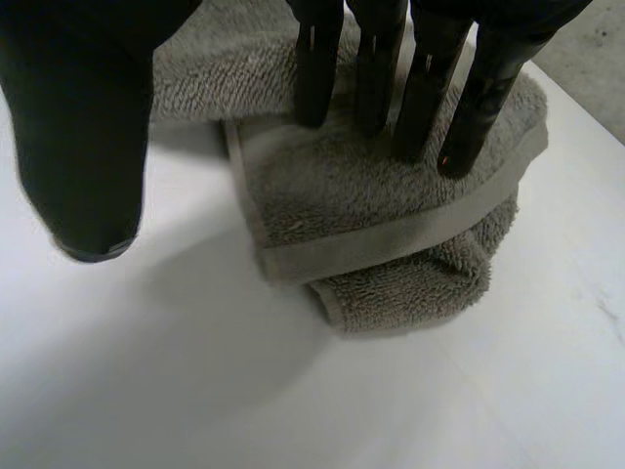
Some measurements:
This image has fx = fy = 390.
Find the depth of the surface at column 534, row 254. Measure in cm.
About 28.6cm.
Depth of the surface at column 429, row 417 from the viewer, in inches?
Close to 7.0in.
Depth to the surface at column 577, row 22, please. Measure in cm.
53.4cm.
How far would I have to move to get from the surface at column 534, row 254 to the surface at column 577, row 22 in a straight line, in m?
~0.448m
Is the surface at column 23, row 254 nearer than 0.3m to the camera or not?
Yes
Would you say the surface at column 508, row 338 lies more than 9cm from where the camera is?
Yes
